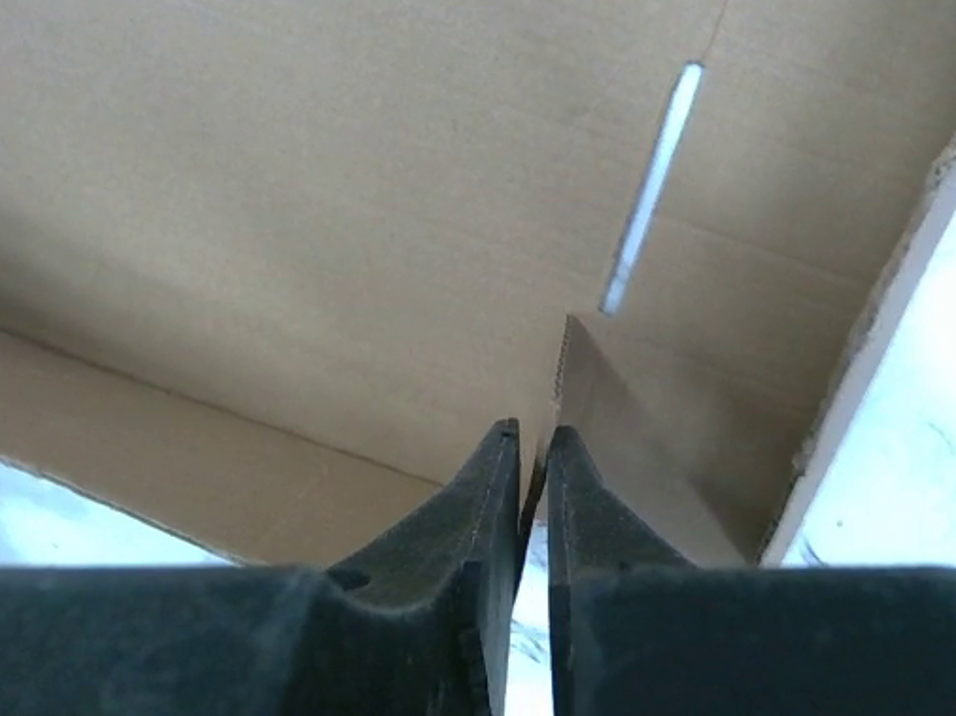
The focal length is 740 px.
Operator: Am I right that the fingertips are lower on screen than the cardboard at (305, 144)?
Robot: Yes.
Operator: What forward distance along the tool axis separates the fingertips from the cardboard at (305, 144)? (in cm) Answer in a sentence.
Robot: Along where the gripper points, the separation between its tips and the cardboard at (305, 144) is 6.6 cm.
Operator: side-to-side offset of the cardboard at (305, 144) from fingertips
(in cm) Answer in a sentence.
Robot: The TCP must translate sideways to align with the cardboard at (305, 144), by 5.6 cm left.
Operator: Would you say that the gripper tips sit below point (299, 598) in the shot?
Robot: No.
